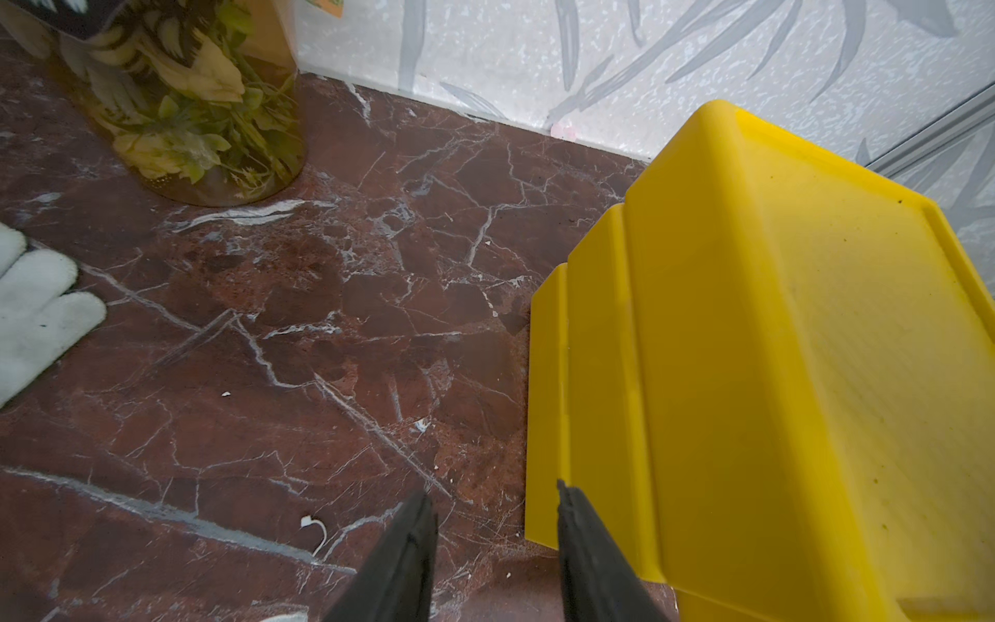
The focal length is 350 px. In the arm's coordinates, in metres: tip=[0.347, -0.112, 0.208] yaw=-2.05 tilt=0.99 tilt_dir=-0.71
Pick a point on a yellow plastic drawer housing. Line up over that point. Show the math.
Yellow plastic drawer housing: pixel (762, 348)
Where the gripper would land: (409, 505)
Offset right in the picture: about 0.091 m
Offset up in the picture: about 0.046 m
Picture right, in the arm's axes = (cos(yaw), sin(yaw)) = (cos(-2.05), sin(-2.05)) = (-0.461, -0.887)
Picture up, in the arm's axes = (-sin(yaw), cos(yaw)) = (0.887, -0.461)
Move = offset right * picture right + offset up * picture up = 0.091 * (-0.461, -0.887) + 0.046 * (0.887, -0.461) = (-0.001, -0.102) m
Target = tip + move = (0.347, -0.112) + (-0.001, -0.102) = (0.346, -0.214) m
Length of the move = sqrt((-0.001)^2 + (-0.102)^2) = 0.102 m
Already lined up (within 0.02 m)? 0.102 >= 0.02, so no
